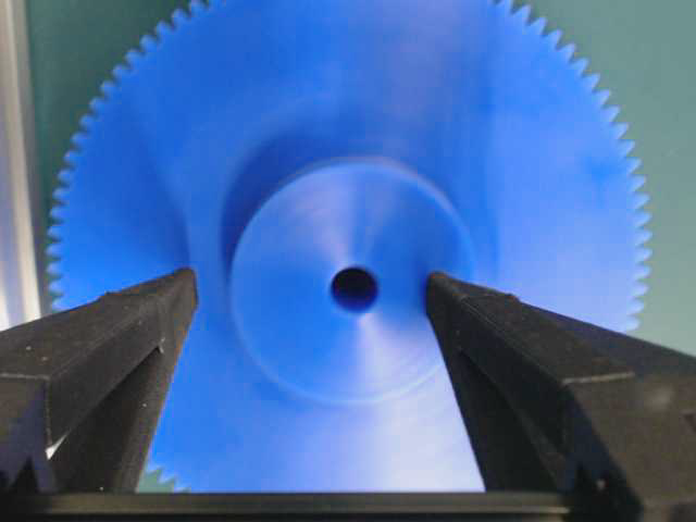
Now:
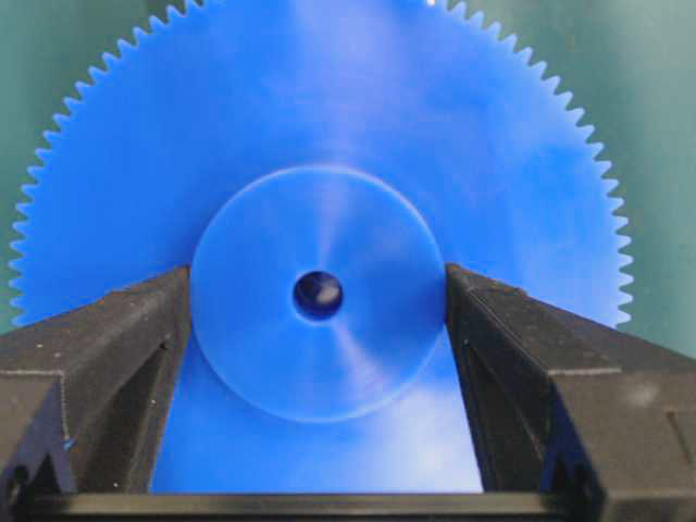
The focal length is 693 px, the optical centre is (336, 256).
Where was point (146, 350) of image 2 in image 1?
on the gripper
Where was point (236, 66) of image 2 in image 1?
out of view
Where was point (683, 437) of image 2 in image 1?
on the gripper
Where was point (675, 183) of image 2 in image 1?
out of view
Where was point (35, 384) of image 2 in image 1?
on the gripper
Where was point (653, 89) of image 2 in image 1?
out of view
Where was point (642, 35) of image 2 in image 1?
out of view
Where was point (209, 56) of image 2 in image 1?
out of view
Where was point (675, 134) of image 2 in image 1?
out of view
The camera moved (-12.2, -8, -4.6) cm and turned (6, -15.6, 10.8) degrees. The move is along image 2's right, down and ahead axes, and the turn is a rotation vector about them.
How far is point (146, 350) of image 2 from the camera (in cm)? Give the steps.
Same point in image 1: it moves with the camera, so can't triangulate
Depth ≈ 13.2 cm
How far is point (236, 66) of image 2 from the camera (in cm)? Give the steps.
Same point in image 1: out of view, so can't triangulate
Depth ≈ 16.4 cm
